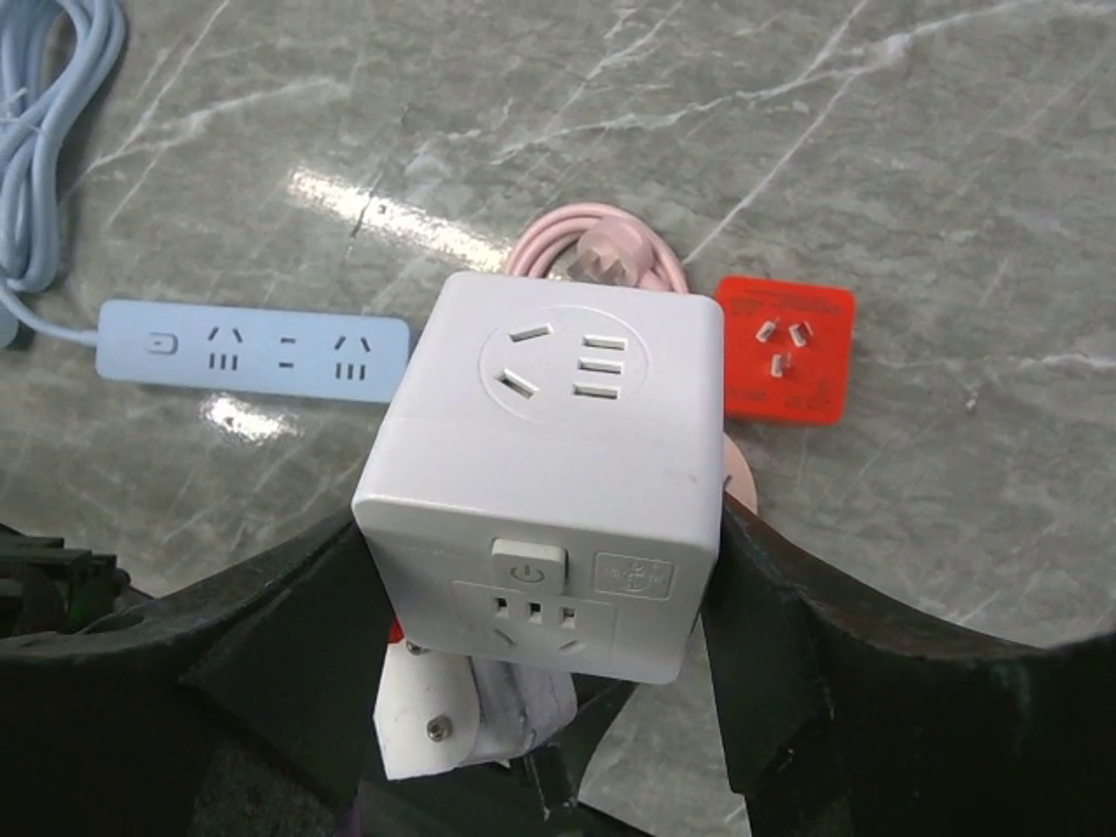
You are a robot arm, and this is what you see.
Measured from the plug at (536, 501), is the light blue power strip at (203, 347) up or down in the camera frame?
A) up
B) down
-> A
Is the width of the plug under 3.5 cm?
A) No
B) Yes
-> A
With the plug as reference, select right or left: where is the light blue power strip in the image?
A) right
B) left
-> B
